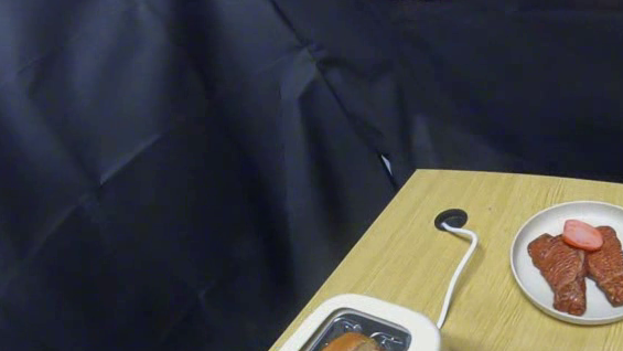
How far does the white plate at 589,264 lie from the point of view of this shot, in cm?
31.6 cm
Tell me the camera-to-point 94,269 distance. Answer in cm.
63.7 cm
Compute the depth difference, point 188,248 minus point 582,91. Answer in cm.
27.3 cm
